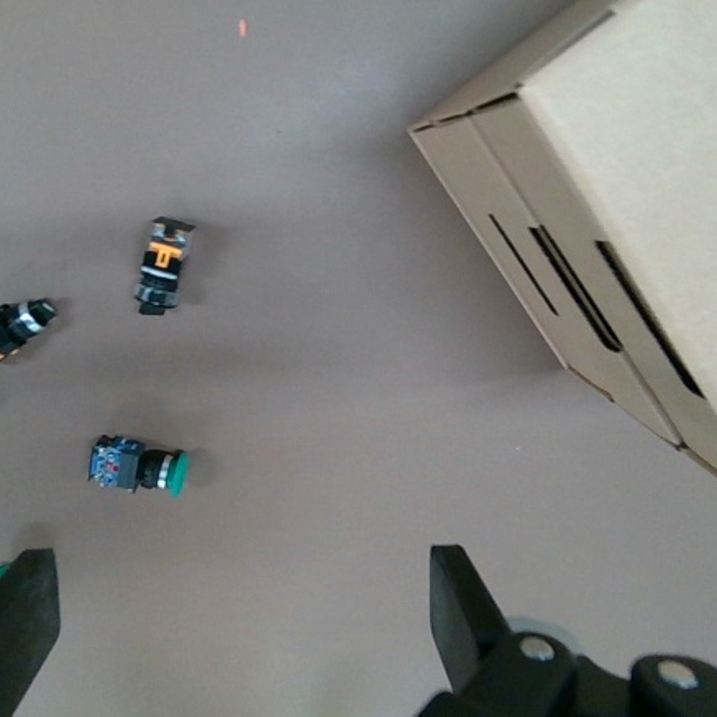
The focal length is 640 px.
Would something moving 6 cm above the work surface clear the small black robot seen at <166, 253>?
Yes.

